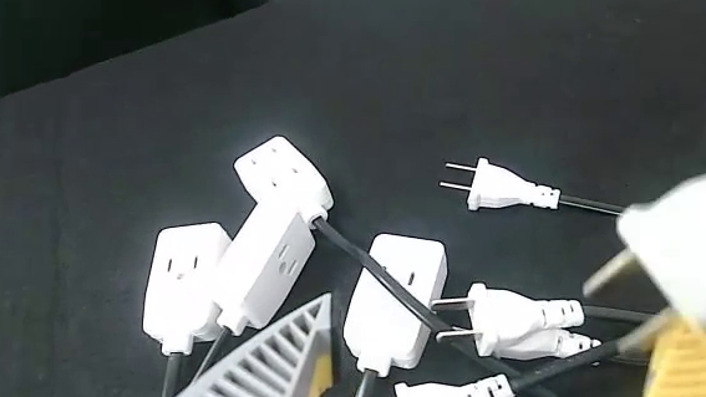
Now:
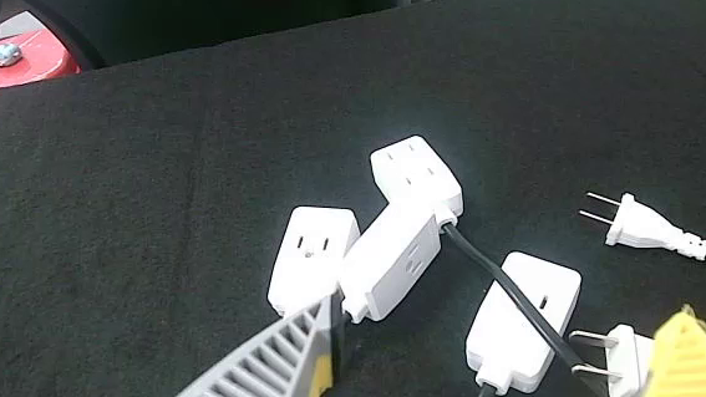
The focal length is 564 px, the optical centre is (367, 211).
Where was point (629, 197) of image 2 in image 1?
[483, 161]
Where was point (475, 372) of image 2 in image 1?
[356, 358]
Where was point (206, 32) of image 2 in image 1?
[68, 63]
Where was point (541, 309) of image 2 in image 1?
[408, 286]
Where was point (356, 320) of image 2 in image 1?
[237, 332]
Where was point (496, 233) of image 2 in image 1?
[366, 219]
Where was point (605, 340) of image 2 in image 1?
[466, 302]
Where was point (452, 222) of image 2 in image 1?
[322, 216]
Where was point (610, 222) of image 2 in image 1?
[469, 188]
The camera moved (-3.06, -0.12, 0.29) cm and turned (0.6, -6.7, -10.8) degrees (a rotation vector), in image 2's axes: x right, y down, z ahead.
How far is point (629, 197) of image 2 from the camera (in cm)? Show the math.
In image 1: (483, 161)
Lens distortion: small
With the camera's turn undone = (483, 161) rotated by (-0.6, 6.7, 10.8) degrees = (560, 195)
Parallax in x = 560 - 629 = -69 px
Pixels from centre = 560 - 367 = 193 px
Depth = (focal length * move right - pixels from centre * move ahead) / parallax = (564 * (-3.06) - 193 * 0.29) / (-69) = (-1725.84 - 55.97) / (-69) = -1781.81 / (-69) = 25.8 cm
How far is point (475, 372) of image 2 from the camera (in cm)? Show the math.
In image 1: (356, 358)
Lens distortion: small
With the camera's turn undone = (356, 358) rotated by (-0.6, 6.7, 10.8) degrees = (394, 366)
Parallax in x = 394 - 475 = -81 px
Pixels from centre = 394 - 367 = 27 px
Depth = (focal length * move right - pixels from centre * move ahead) / parallax = (564 * (-3.06) - 27 * 0.29) / (-81) = (-1725.84 - 7.83) / (-81) = -1733.67 / (-81) = 21.4 cm
